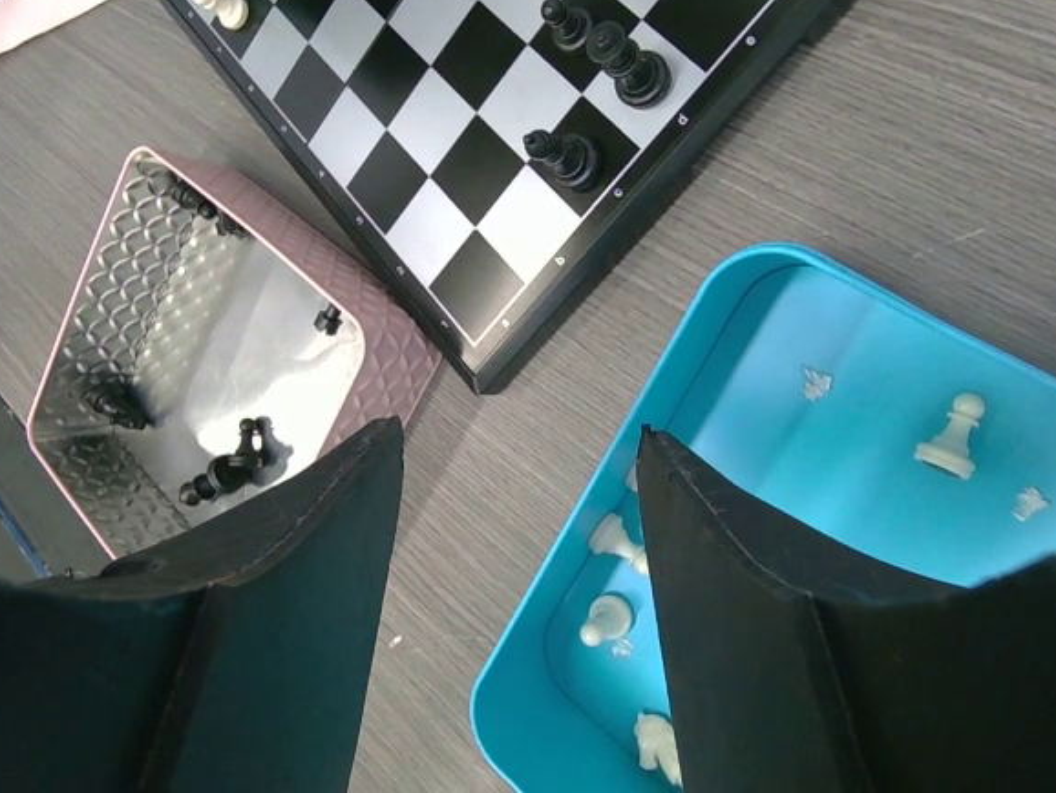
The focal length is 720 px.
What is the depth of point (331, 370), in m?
0.33
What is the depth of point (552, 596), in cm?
25.2
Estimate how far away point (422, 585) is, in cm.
30.8
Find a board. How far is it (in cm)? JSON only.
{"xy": [395, 61], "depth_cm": 29.6}
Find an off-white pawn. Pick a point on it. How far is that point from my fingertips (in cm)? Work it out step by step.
Where the fingertips would meet: pixel (517, 440), depth ≈ 14.9 cm
Off-white pawn: pixel (949, 454), depth ≈ 20.4 cm
Ahead = object depth − fingertip depth = 20.4 − 14.9 = 5.5 cm
Right of the fingertips ≈ 12.3 cm
Down from the fingertips ≈ 1.1 cm
Total distance = √(ahead² + right² + down²) = √(5.5² + 12.3² + 1.1²) = 13.5 cm
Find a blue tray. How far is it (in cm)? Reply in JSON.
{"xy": [806, 380], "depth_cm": 23.4}
